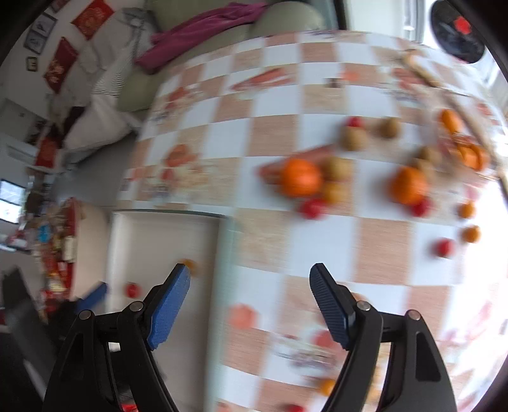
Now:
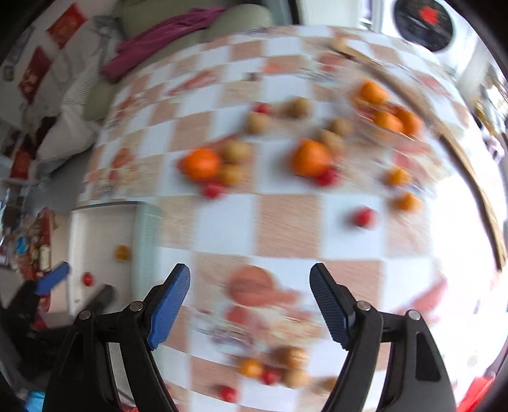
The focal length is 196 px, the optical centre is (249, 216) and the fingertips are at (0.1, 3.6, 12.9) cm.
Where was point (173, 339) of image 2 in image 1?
[244, 362]
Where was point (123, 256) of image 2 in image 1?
[191, 274]
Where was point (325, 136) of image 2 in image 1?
[419, 164]
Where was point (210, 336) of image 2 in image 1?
[291, 360]
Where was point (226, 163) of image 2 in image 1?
[324, 180]
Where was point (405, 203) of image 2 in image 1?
[473, 235]
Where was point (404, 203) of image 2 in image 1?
[472, 235]
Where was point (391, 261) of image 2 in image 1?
[458, 287]
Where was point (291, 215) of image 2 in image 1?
[387, 242]
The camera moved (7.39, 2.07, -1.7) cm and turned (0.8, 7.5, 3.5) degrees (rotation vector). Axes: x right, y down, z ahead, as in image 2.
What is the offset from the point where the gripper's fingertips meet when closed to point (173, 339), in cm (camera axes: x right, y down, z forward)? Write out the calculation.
Same point in image 1: (244, 362)
Lens distortion: too large to triangulate
Estimated depth ≈ 18.9 cm
Right of the camera ≈ -9.1 cm
Down from the camera ≈ 14.9 cm
From the fingertips = (right, down, depth) - fingertips = (-9.1, 14.9, 18.9) - (0.1, 3.6, 12.9) = (-9.2, 11.3, 6.0) cm
If I closed now, would that point be between the fingertips? no
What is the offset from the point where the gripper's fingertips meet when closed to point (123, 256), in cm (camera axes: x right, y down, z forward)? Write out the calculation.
Same point in image 1: (191, 274)
Lens distortion: too large to triangulate
Estimated depth ≈ 20.8 cm
Right of the camera ≈ -16.0 cm
Down from the camera ≈ 5.2 cm
From the fingertips = (right, down, depth) - fingertips = (-16.0, 5.2, 20.8) - (0.1, 3.6, 12.9) = (-16.1, 1.6, 7.9) cm
If I closed now, would that point be between the fingertips? no
